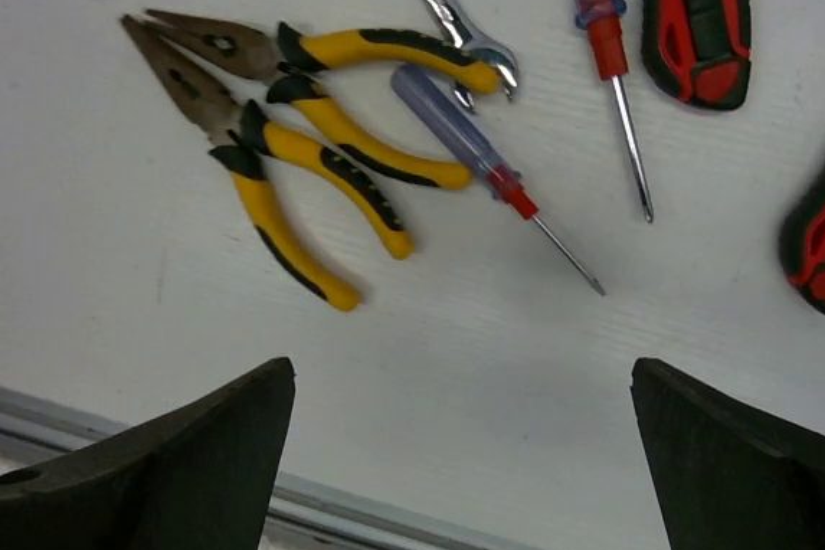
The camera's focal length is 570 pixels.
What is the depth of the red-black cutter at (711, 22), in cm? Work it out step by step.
Actual span: about 3.8 cm
Edge pixels: (644, 25), (749, 21)
Span in pixels = sqrt((749 - 644)^2 + (25 - 21)^2) = 105 px
Depth = focal length * actual span / span in pixels = 570 * 3.8 / 105 = 20.6 cm
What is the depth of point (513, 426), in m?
0.273
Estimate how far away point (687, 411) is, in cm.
11.3
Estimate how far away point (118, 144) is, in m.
0.267
